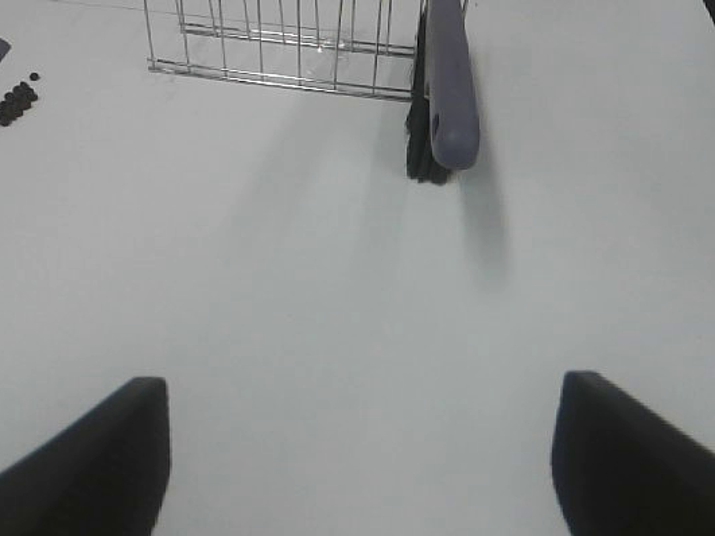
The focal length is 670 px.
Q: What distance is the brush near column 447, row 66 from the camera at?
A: 44.8 centimeters
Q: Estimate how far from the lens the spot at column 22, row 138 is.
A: 58.5 centimeters
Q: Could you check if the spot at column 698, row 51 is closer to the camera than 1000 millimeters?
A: yes
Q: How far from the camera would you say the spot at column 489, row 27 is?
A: 75.1 centimeters
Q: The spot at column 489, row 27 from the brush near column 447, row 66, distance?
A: 34.3 centimeters
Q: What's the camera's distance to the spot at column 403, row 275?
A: 48.9 centimeters
